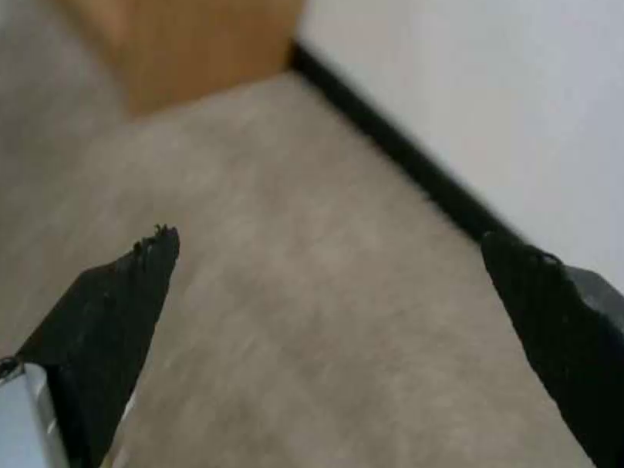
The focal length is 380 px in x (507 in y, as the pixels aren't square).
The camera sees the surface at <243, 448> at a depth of 0.293 m.
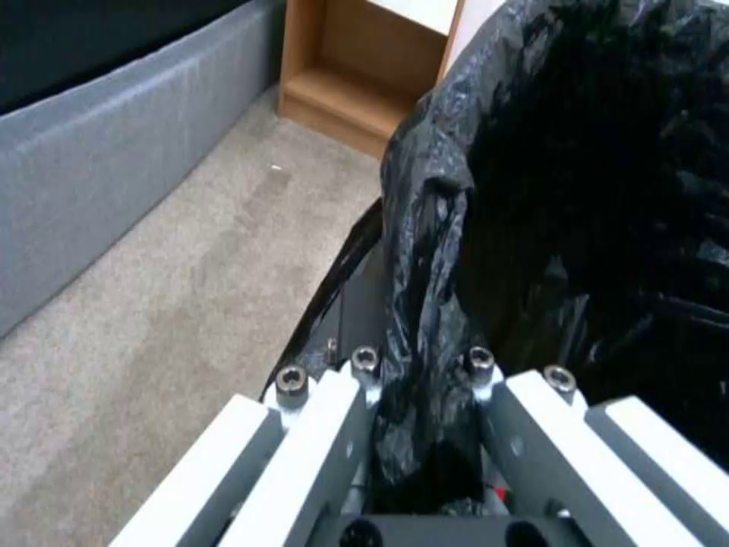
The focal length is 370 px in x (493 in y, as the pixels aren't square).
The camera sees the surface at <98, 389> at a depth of 0.455 m.
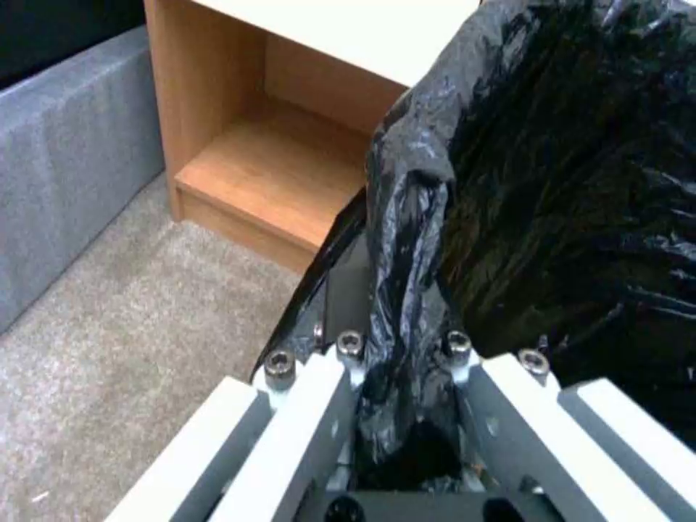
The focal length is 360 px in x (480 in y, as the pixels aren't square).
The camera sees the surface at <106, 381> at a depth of 0.421 m.
